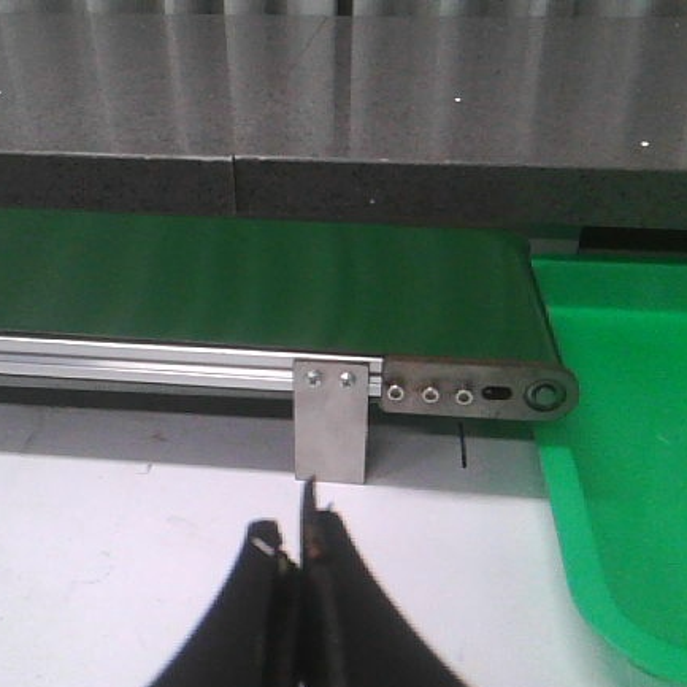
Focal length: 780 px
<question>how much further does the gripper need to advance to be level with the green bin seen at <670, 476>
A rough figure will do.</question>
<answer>9 in</answer>
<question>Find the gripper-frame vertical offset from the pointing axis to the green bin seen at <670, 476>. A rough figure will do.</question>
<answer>down by 4 in</answer>
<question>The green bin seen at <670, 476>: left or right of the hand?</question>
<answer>right</answer>
